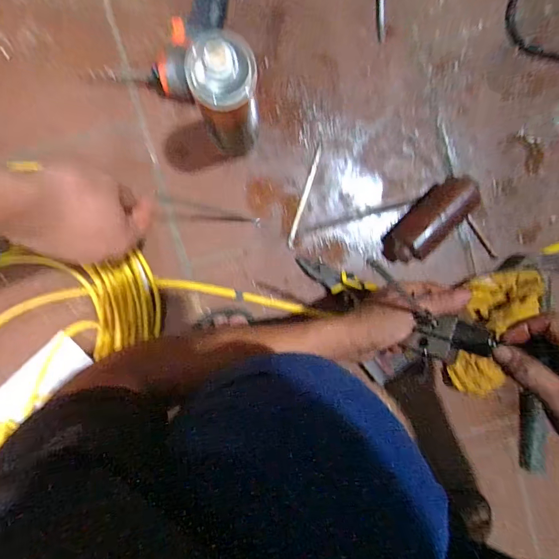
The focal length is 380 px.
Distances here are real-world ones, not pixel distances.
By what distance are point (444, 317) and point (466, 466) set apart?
328 millimetres

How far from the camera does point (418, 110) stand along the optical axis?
1.779ft

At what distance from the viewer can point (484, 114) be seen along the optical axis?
1.751 feet

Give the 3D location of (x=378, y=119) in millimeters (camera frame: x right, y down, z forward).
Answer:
(141, -227, 542)

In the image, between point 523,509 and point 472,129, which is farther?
point 523,509

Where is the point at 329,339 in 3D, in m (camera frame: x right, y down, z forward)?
(0.051, 0.062, 0.393)

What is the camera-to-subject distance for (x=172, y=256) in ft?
1.82

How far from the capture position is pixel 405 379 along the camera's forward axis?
0.55m

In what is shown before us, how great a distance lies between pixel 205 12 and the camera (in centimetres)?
47.2

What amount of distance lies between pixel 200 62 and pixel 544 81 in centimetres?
50.7

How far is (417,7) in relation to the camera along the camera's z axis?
1.731ft

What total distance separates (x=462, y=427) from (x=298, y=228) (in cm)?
45.8

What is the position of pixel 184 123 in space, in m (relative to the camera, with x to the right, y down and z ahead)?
(-0.128, -0.210, 0.514)

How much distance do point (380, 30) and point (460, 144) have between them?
0.19m

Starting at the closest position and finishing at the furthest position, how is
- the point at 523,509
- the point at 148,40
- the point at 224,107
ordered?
the point at 224,107 → the point at 148,40 → the point at 523,509

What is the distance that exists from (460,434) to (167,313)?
1.781 feet

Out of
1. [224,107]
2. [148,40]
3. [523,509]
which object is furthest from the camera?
[523,509]

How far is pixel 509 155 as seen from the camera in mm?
549

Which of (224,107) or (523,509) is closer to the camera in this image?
(224,107)

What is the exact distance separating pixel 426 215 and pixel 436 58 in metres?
0.22

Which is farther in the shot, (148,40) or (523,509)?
(523,509)

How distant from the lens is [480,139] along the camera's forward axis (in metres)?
0.54

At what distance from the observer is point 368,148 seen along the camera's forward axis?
543 mm
